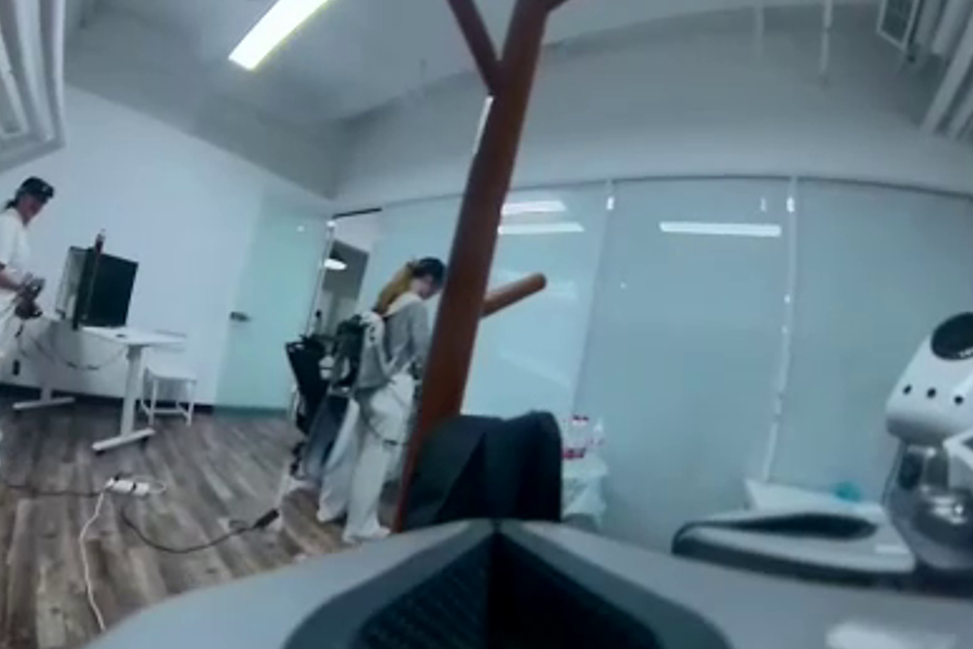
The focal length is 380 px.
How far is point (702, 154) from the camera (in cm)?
206.2
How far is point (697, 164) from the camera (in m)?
2.078
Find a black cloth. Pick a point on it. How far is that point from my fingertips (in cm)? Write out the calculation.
Where the fingertips would meet: pixel (513, 516), depth ≈ 11.0 cm
Black cloth: pixel (491, 464), depth ≈ 19.8 cm
Ahead = object depth - fingertip depth = 19.8 - 11.0 = 8.8 cm
Right of the fingertips ≈ -0.6 cm
Down from the fingertips ≈ 1.3 cm
Distance = √(ahead² + right² + down²) = √(8.8² + (-0.6)² + 1.3²) = 8.9 cm
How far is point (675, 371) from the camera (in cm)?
200.9
